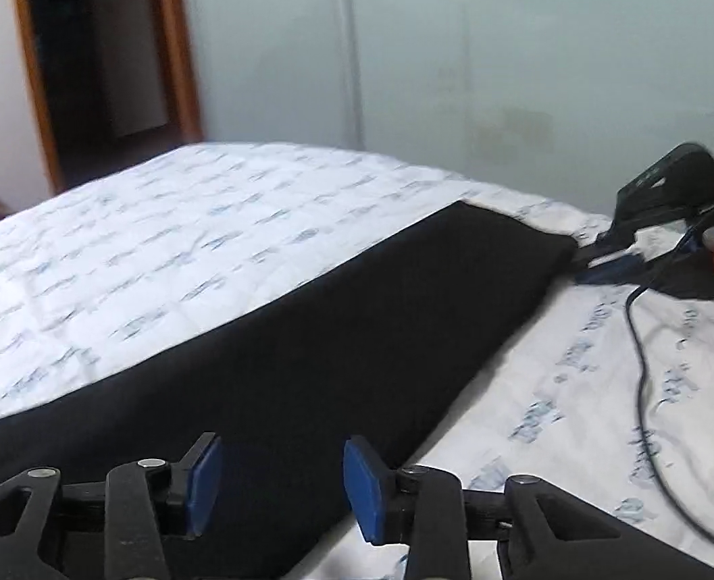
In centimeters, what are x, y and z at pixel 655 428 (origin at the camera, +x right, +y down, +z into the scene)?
(16.0, 6.9, 22.7)

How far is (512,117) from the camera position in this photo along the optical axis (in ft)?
2.521

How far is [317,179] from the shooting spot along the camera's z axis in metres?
0.586

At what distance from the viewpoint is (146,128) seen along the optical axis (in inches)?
140.26

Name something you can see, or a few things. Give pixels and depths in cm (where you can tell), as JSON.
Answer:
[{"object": "pale wardrobe", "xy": [500, 9], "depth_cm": 69.0}, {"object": "open wooden doorway", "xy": [95, 30], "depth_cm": 308.3}, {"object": "black cable", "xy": [641, 415]}]

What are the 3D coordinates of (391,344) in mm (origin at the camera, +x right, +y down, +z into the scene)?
(21, 33, 304)

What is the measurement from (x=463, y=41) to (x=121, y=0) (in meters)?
3.328

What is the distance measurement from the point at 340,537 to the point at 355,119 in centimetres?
96.7

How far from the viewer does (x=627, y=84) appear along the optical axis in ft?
1.960

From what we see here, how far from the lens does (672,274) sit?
0.319 m

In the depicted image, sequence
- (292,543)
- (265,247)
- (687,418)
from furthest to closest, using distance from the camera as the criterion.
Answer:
1. (265,247)
2. (687,418)
3. (292,543)

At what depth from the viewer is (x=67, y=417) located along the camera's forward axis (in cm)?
24.7

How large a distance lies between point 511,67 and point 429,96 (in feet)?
0.609

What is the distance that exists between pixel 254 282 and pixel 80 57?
3636 mm

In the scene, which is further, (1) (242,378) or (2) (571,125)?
(2) (571,125)

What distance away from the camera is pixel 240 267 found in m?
0.409

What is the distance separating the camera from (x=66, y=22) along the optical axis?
277.3 cm

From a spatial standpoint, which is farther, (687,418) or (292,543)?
(687,418)
